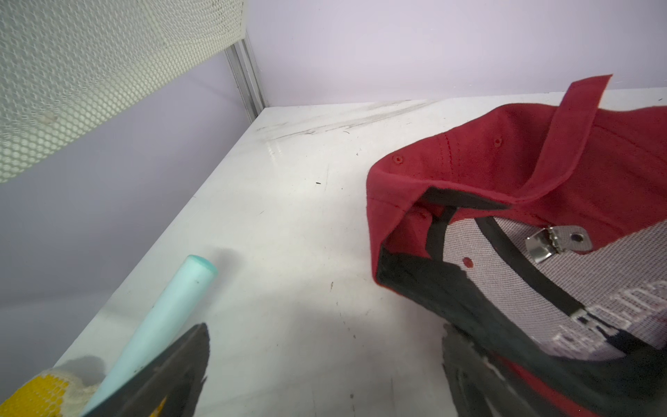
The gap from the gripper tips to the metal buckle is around 170 millimeters.
